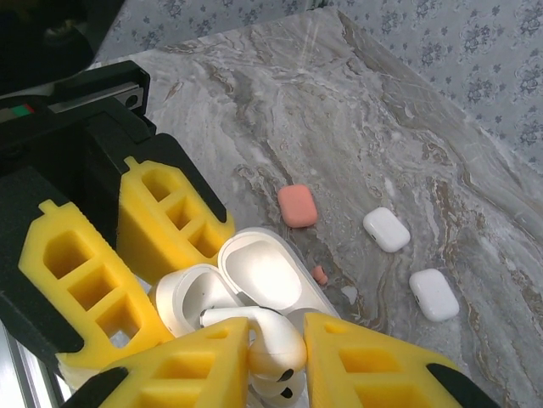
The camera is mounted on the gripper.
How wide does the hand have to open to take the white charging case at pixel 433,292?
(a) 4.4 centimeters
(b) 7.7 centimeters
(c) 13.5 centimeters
(a) 4.4 centimeters
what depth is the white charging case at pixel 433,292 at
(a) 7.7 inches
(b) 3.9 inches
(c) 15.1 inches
(c) 15.1 inches
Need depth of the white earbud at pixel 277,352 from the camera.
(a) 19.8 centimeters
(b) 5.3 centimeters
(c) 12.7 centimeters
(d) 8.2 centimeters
(d) 8.2 centimeters
